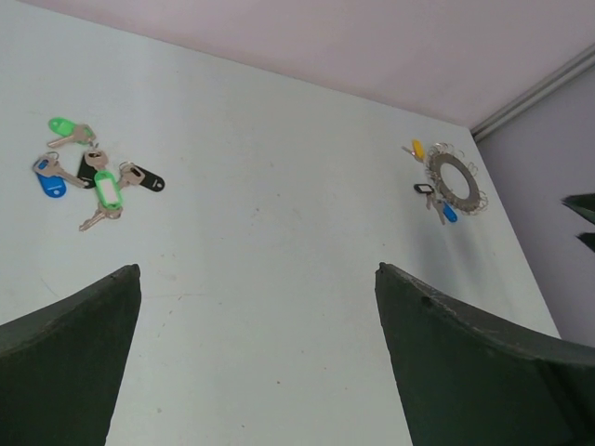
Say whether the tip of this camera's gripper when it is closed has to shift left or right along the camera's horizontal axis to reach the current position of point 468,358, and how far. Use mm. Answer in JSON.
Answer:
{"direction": "right", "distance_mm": 50}

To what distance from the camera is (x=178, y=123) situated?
0.535m

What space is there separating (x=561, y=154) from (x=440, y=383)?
94.5 centimetres

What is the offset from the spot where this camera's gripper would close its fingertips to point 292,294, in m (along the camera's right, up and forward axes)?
(0.007, -0.072, 0.367)

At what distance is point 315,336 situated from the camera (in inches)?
19.91

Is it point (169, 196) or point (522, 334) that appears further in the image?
point (169, 196)

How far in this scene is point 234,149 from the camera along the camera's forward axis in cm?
56.9

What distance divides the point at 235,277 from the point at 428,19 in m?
0.528

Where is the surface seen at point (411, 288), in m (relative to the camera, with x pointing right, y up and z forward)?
(0.033, -0.019, 0.119)

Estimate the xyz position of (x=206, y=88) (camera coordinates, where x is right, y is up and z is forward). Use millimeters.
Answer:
(-137, 202, 591)

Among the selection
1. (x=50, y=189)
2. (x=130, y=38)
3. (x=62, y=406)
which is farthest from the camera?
(x=130, y=38)

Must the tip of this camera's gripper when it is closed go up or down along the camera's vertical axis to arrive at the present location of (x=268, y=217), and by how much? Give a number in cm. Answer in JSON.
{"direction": "up", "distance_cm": 2.6}

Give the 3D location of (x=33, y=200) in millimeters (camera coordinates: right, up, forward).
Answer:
(-275, 24, 390)

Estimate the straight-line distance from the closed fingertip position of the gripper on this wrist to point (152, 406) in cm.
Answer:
30.0

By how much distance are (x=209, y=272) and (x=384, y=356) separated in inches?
10.46

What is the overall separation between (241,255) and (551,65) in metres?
0.769

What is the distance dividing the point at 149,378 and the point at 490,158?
36.18 inches

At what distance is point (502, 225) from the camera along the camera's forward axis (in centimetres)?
87.1

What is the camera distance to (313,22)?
62.6 cm

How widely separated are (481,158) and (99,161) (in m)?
0.828

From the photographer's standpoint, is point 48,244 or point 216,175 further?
point 216,175

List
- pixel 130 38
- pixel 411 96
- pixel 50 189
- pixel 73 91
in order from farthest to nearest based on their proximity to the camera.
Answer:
pixel 411 96, pixel 130 38, pixel 73 91, pixel 50 189

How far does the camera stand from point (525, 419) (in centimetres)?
6.9

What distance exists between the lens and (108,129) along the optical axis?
47.2 cm

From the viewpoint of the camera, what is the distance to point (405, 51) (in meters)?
0.724

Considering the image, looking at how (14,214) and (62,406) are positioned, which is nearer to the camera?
(62,406)

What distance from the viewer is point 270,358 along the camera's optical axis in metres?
0.460
